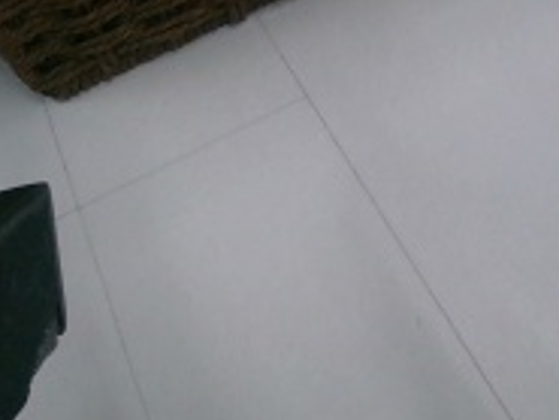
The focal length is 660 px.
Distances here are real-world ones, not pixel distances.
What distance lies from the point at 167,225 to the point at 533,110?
13.3cm

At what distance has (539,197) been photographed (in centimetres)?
20.8

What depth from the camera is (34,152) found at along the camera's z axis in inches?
10.11

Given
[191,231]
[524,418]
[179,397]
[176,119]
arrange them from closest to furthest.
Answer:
[524,418] → [179,397] → [191,231] → [176,119]

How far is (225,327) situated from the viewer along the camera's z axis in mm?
209

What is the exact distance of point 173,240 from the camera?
0.227 metres

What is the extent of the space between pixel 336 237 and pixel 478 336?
0.177ft

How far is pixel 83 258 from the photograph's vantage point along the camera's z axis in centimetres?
23.1

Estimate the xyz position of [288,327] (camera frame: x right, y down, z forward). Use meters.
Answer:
(0.003, 0.036, 0.205)

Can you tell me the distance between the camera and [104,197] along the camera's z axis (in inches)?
9.46

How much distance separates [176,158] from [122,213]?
27mm

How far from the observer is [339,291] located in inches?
8.14

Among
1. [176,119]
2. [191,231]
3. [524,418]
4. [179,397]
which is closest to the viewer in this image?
[524,418]

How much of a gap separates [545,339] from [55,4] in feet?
0.640

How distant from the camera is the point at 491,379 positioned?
186 millimetres

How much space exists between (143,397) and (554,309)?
12.5 centimetres

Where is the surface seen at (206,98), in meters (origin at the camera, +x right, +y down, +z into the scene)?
(-0.028, -0.043, 0.253)

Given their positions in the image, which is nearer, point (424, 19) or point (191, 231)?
point (191, 231)

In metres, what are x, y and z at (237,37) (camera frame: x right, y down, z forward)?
(-0.017, -0.070, 0.265)

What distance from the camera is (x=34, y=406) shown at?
0.209 meters

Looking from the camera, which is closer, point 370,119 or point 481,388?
point 481,388

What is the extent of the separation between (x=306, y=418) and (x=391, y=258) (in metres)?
0.055
